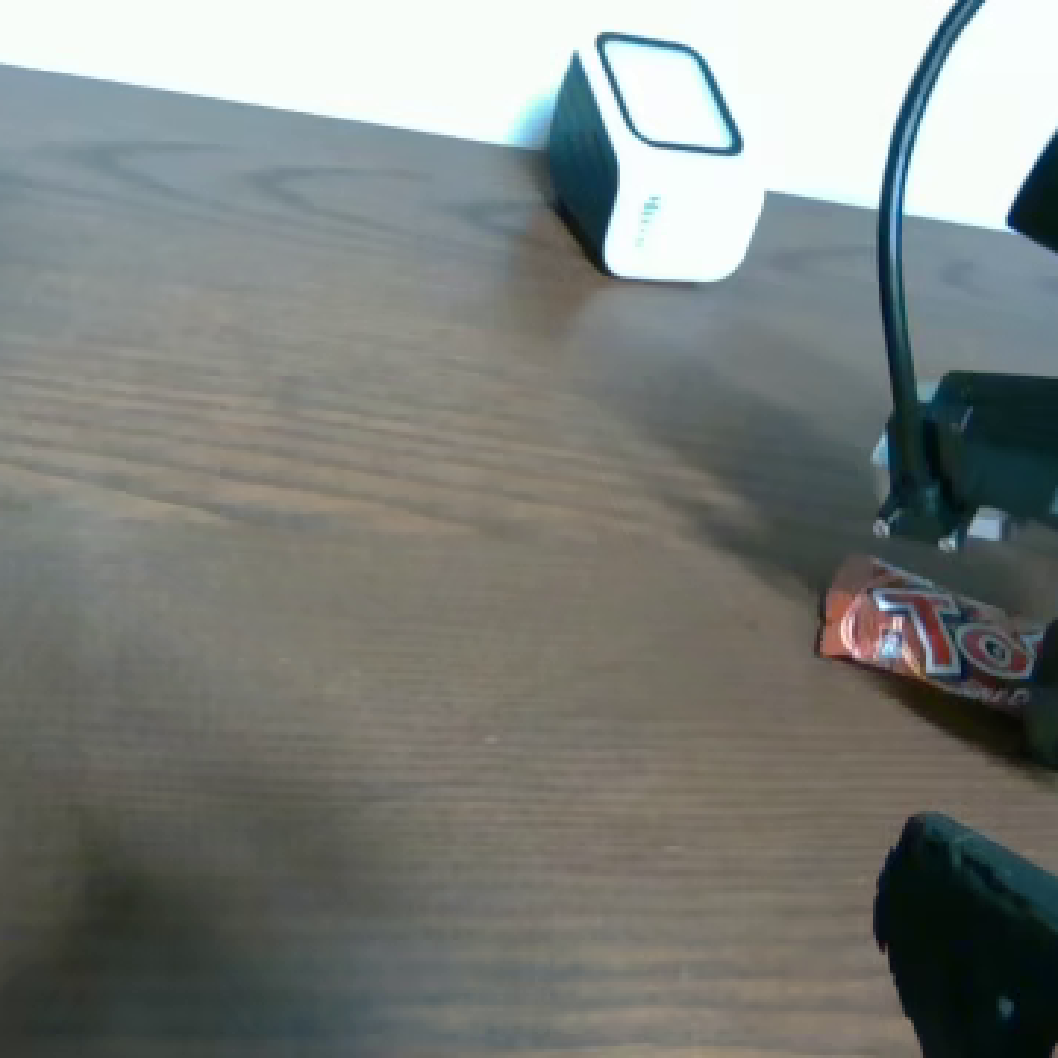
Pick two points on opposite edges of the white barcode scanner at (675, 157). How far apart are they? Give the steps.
True span ≈ 11.0 cm
Edges: (551, 157), (750, 157)
Apparent span = 750 − 551 = 199 px
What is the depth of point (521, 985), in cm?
23.2
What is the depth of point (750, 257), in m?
0.561
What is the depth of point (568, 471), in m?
0.379
